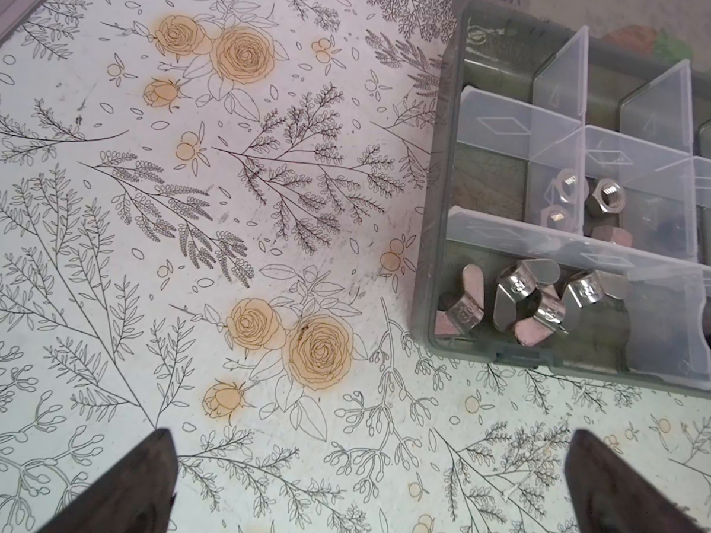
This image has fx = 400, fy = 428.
Is the gripper on the left-hand side of the hex nut located at (609, 195)?
a. Yes b. No
a
Picture the gripper moving 10cm forward the way it points: would its fingertips end up past the hex nut located at (609, 195)?
a. No b. Yes
a
